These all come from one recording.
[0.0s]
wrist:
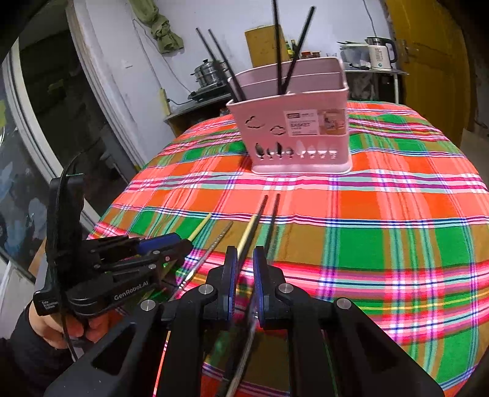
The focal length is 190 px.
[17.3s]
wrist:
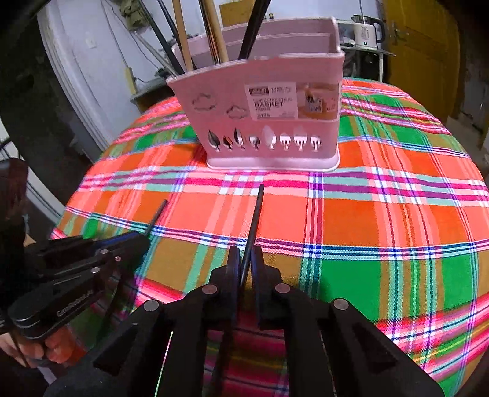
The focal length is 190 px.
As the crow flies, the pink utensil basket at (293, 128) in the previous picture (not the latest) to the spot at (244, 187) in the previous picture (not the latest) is 10 cm.
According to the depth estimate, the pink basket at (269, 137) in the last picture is 16 cm from the camera.
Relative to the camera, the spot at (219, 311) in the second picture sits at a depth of 7 cm.
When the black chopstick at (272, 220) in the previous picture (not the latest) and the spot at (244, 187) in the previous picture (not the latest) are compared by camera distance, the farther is the spot at (244, 187) in the previous picture (not the latest).
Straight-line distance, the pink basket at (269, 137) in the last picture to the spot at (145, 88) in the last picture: 142 cm.
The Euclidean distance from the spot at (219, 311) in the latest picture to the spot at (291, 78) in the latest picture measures 14 cm.
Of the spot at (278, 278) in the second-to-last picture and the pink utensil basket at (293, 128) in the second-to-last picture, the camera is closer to the spot at (278, 278) in the second-to-last picture.
